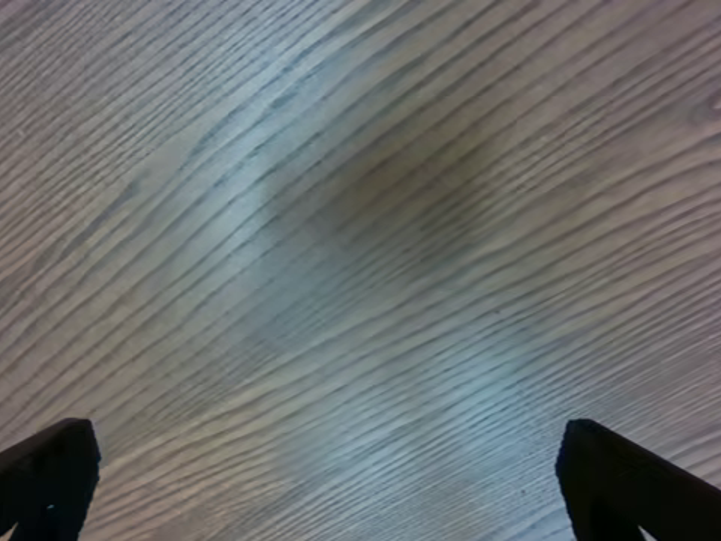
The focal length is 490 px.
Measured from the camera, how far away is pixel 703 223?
24.8 centimetres

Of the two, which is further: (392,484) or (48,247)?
(392,484)

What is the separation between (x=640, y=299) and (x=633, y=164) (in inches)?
2.74

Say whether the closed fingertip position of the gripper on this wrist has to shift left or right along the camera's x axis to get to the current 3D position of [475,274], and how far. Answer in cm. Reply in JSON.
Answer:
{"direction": "right", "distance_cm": 6.6}

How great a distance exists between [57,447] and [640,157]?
10.07 inches

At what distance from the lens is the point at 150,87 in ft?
0.72

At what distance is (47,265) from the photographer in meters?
0.24

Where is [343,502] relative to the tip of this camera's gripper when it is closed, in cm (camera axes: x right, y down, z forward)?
(-0.3, 10.5, 19.7)

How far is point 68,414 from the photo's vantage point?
0.884ft

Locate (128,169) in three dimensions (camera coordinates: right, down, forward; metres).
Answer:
(-0.114, -0.050, 0.230)

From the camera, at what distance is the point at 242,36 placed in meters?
0.21

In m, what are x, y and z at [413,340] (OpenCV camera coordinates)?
(0.028, 0.037, 0.262)

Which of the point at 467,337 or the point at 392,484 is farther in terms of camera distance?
the point at 392,484

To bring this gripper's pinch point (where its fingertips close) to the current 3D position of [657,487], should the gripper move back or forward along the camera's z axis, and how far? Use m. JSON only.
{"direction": "back", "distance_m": 0.023}

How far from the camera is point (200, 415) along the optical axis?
27.2 cm

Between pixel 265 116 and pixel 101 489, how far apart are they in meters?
0.24

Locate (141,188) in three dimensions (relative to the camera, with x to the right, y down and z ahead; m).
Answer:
(-0.109, -0.041, 0.233)

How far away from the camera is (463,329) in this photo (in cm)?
26.1

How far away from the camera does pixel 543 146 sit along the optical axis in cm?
23.5

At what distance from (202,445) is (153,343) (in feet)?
0.23

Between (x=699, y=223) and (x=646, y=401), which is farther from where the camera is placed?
(x=646, y=401)

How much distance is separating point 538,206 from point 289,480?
0.675 ft

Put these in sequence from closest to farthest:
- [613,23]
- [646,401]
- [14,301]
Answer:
[613,23], [14,301], [646,401]

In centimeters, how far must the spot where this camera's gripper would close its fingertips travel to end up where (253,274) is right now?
16.4

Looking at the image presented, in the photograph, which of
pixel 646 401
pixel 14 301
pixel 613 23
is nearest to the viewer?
pixel 613 23

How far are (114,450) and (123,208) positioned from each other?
147 millimetres

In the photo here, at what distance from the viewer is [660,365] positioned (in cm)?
27.1
